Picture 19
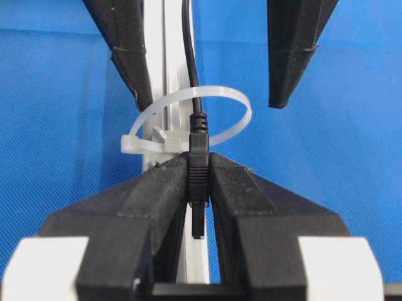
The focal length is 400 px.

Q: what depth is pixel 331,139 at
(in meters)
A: 0.246 m
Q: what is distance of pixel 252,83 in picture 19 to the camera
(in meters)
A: 0.259 m
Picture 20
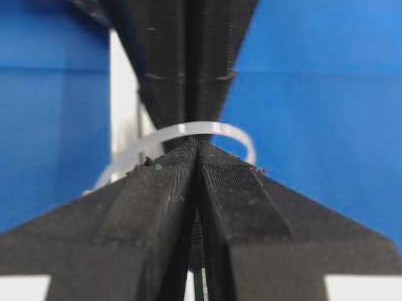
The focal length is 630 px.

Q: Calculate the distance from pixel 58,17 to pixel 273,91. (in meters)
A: 0.119 m
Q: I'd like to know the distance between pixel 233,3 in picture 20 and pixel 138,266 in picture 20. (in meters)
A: 0.138 m
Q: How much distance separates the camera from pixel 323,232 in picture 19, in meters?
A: 0.070 m
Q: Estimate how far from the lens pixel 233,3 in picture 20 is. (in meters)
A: 0.195 m
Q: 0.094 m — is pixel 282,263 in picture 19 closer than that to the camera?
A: yes
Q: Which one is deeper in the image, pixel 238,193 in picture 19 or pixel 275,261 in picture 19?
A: pixel 238,193 in picture 19
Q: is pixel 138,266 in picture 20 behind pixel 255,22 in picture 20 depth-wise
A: no
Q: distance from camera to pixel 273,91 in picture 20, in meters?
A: 0.320 m
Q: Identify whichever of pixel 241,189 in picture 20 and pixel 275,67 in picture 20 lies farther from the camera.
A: pixel 275,67 in picture 20
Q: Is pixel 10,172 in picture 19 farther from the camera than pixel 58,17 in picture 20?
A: no
